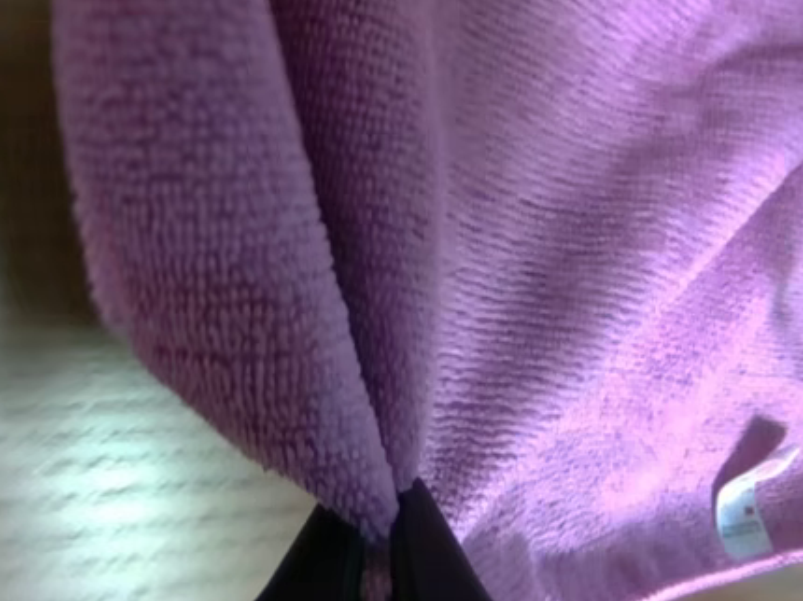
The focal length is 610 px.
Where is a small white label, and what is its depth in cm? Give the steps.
Location: (736, 514)
Edge pixels: (734, 559), (760, 464)
Span in pixels = sqrt((760 - 734)**2 + (559 - 464)**2) = 98 px
True span ~ 3.1 cm
Distance from the camera = focal length * true span / span in pixels = 610 * 3.1 / 98 = 19.3 cm
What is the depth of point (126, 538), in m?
0.12
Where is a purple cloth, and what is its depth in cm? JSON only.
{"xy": [508, 252], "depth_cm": 12.6}
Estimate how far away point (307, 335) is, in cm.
8.3
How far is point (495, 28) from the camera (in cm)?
10.9
